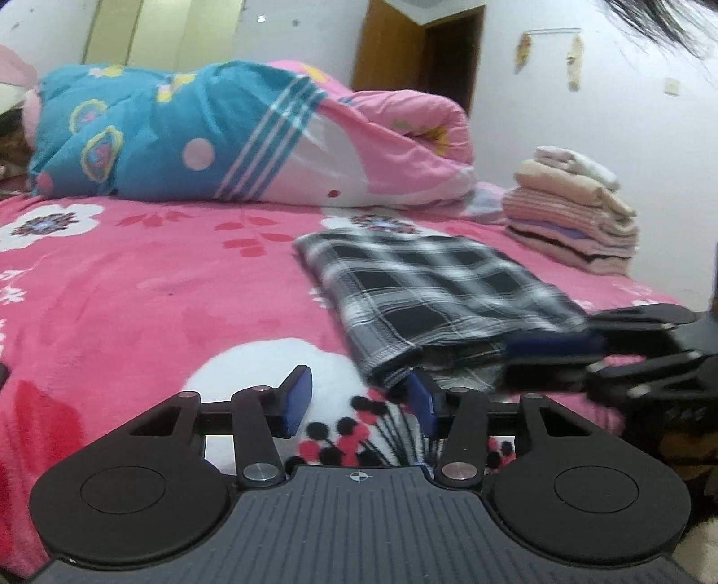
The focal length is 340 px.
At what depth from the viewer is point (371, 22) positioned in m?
1.997

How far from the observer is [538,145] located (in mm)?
1608

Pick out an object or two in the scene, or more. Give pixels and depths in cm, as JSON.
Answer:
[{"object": "pink flowered bed sheet", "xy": [134, 278], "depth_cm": 24.0}, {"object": "rolled blue-and-pink quilt", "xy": [224, 135], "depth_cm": 49.8}, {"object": "black-and-white plaid garment", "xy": [425, 287], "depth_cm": 25.5}]

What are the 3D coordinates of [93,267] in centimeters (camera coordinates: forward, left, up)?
(24.1, 25.1, 2.6)

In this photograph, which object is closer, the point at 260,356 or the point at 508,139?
the point at 260,356

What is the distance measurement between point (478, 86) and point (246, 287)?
245.5 centimetres

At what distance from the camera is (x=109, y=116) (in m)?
0.481

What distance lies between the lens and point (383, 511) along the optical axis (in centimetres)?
5.0

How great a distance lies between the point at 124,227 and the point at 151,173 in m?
0.184

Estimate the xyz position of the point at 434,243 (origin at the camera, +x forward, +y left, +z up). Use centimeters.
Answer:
(37.0, -8.4, 5.8)

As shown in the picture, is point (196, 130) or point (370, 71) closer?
point (196, 130)

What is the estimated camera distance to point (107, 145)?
0.476 m

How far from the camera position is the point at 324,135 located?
0.555m

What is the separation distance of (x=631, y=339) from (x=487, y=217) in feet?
2.565

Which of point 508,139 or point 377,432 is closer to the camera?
point 377,432

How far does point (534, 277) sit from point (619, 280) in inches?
19.52

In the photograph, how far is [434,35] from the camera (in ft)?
7.623

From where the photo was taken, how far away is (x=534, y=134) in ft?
5.304
